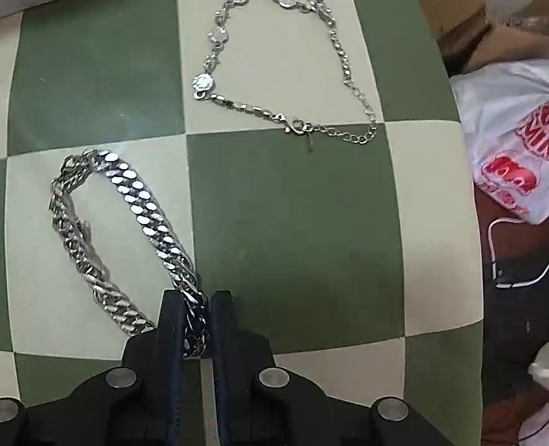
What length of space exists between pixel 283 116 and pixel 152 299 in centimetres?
8.2

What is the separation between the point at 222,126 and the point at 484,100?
531 mm

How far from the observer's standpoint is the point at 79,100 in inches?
5.23

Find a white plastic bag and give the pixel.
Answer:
(530, 136)

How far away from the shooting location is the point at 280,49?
14.2 centimetres

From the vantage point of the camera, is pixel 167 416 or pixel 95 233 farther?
pixel 95 233

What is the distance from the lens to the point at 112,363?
0.414ft

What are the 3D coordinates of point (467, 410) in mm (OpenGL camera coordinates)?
(88, -80, -138)

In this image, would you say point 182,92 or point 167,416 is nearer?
point 167,416

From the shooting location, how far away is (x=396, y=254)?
140 mm

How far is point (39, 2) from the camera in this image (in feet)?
0.43

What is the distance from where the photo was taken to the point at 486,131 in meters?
0.51

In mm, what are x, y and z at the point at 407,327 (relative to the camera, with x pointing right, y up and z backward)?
(52, -40, -138)

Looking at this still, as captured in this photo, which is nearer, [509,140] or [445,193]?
[445,193]

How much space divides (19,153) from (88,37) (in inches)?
2.29

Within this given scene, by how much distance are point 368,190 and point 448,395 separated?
0.302 feet

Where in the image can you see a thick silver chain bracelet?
(113, 218)

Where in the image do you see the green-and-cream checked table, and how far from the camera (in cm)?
(100, 68), 13.5 cm

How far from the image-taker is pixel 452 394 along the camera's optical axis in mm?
138

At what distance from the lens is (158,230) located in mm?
132
